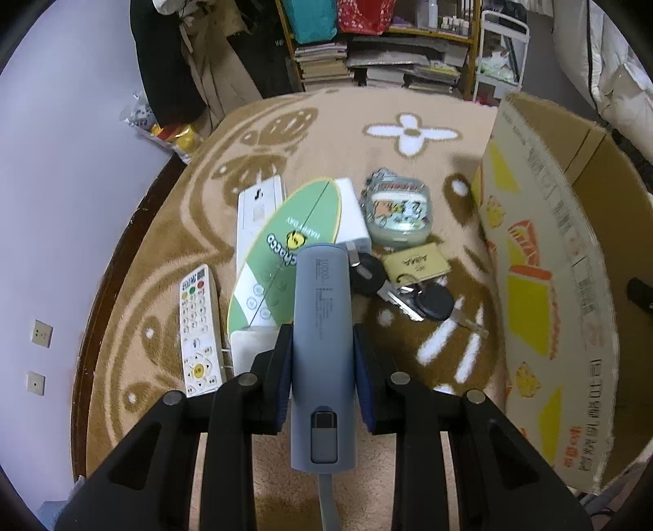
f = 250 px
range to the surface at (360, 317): 18 cm
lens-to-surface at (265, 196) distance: 23 cm
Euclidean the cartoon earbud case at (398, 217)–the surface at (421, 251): 3 cm
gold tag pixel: (417, 261)
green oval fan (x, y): (285, 253)
